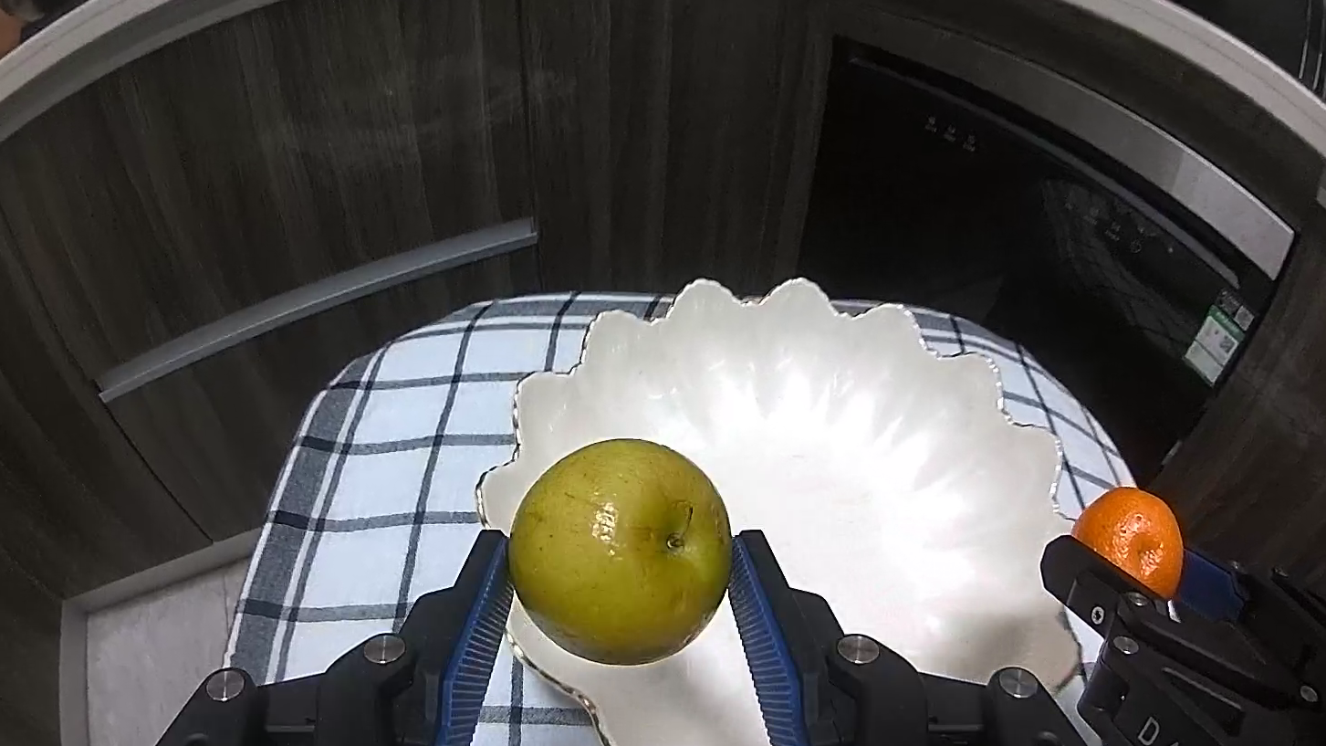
Q1. The green apple less wide than 10 cm?
A1. yes

Q2. Quick one: depth of the white scalloped bowl? I need it in cm. Tell me briefly.
A2. 30.4 cm from the camera.

Q3. Kindly provide the distance between the white scalloped bowl at (x=877, y=457) and the green apple at (x=623, y=535). I need it in cm. Answer in a sentence.
A3. My estimate is 25.7 cm.

